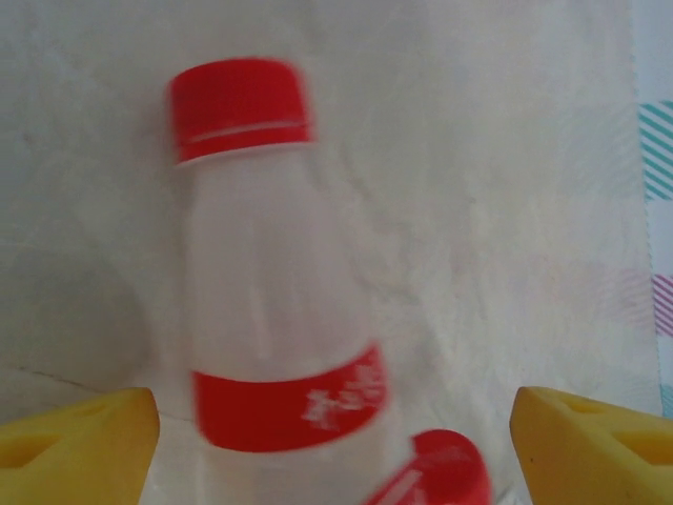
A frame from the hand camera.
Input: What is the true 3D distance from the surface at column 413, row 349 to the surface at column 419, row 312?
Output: They're about 1.5 cm apart.
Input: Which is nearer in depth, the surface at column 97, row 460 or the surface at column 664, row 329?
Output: The surface at column 97, row 460 is closer to the camera.
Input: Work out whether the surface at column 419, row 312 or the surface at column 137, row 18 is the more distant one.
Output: I'd go with the surface at column 419, row 312.
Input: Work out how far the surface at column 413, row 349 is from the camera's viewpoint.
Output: The depth is 16.7 cm.
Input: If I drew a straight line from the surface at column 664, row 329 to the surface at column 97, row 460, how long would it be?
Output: 53.0 cm or so.
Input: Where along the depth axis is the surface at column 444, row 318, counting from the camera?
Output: It's roughly 17.6 cm from the lens.
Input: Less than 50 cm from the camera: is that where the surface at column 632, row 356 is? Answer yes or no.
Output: yes
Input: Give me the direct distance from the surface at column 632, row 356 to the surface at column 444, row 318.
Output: I'd say 29.0 cm.
